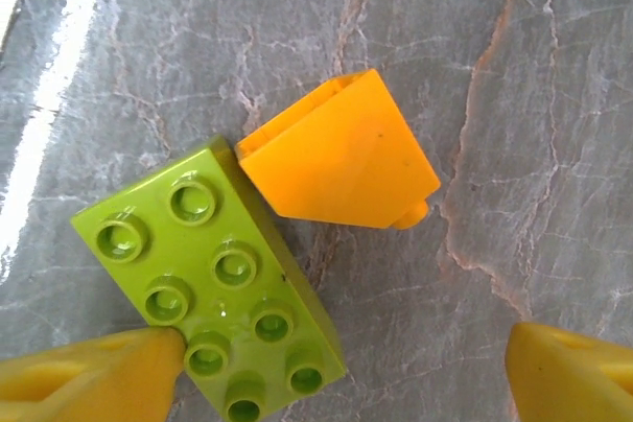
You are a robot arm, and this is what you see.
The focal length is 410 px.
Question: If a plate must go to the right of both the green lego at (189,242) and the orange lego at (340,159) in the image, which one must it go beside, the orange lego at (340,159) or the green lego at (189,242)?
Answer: the orange lego

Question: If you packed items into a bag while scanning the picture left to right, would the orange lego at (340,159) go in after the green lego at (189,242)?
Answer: yes

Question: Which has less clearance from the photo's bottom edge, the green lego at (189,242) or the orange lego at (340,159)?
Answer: the green lego

